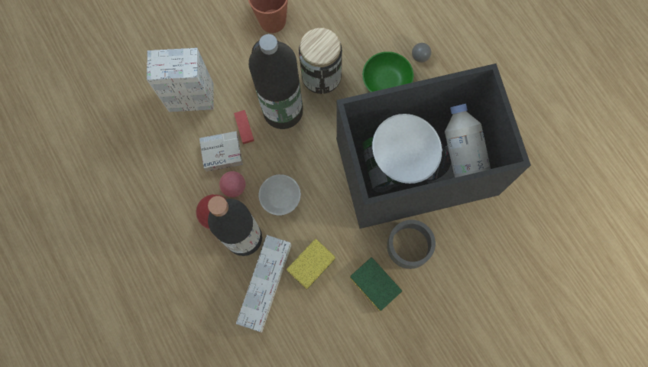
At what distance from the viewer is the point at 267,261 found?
1.238 metres

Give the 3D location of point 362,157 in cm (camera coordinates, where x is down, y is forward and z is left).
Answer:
(-5.4, 132.4, -8.2)

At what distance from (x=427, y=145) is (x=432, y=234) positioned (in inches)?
7.04

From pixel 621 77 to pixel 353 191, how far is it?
2.156 ft

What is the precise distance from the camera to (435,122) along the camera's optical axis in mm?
1342

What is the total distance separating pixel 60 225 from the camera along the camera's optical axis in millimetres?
1301

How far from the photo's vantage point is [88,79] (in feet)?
4.544

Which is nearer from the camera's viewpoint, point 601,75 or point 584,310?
point 584,310

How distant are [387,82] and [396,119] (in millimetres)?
214

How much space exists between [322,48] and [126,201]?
1.698 ft

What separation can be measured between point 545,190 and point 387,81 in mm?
406

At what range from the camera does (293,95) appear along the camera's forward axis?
3.954ft

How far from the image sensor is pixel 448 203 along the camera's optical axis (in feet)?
4.112

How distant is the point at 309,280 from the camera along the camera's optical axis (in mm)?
1236

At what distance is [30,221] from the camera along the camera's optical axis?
4.279ft

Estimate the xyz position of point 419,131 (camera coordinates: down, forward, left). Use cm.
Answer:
(-10.0, 119.1, -18.3)

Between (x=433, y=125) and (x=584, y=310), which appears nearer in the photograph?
(x=584, y=310)

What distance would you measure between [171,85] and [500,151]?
65.3 centimetres

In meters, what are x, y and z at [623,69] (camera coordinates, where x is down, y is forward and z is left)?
(-0.249, 1.369, -0.656)

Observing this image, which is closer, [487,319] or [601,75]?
[487,319]

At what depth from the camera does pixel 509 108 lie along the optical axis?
1.116 meters
